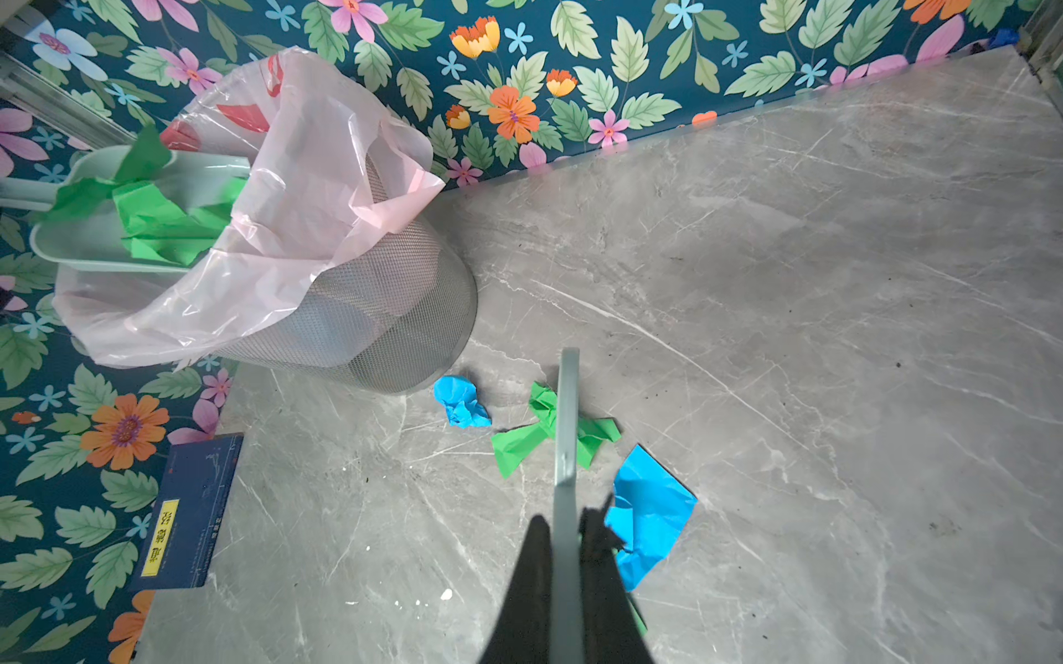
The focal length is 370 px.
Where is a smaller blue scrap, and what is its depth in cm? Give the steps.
Pixel: (455, 393)
Edge pixels: (447, 376), (471, 426)
Size in the image = sqrt((471 - 447)^2 + (426 - 376)^2) = 55 px
True size ≈ 6.8 cm
Depth = focal length * true size / size in the image = 370 * 6.8 / 55 = 45.7 cm
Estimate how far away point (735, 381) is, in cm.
36.6
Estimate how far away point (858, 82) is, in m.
0.444
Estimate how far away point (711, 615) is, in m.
0.307
